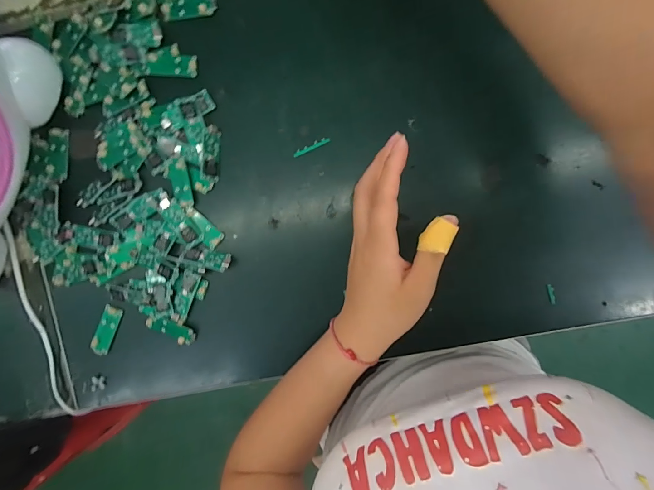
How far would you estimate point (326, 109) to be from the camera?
32.6 centimetres

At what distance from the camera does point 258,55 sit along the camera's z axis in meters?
0.321

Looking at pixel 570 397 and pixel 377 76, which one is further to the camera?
pixel 377 76

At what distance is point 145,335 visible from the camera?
1.126ft

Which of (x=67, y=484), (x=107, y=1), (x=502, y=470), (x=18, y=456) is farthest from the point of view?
(x=67, y=484)

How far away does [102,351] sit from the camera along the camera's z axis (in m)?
0.344

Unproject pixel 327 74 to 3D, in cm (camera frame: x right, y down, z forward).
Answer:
(0.0, -16.8, 32.6)

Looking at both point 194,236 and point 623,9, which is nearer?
point 623,9

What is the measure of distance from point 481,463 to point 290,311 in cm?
20.6

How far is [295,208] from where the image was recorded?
328 mm

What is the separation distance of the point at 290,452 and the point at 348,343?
106 mm

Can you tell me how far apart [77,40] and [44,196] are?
155 mm

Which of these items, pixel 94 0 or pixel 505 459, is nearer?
pixel 505 459

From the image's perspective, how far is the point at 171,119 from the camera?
0.317m

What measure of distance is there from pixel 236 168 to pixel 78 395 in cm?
29.7

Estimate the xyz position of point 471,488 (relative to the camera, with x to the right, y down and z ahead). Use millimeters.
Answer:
(79, 133, 180)

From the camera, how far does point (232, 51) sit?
12.61 inches

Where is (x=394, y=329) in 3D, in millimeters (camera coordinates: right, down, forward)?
(50, 63, 246)

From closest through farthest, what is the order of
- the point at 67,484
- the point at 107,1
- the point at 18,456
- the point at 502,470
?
the point at 502,470
the point at 107,1
the point at 18,456
the point at 67,484

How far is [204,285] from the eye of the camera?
336 mm

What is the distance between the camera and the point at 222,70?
32.3 centimetres

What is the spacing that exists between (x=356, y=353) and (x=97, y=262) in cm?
27.3
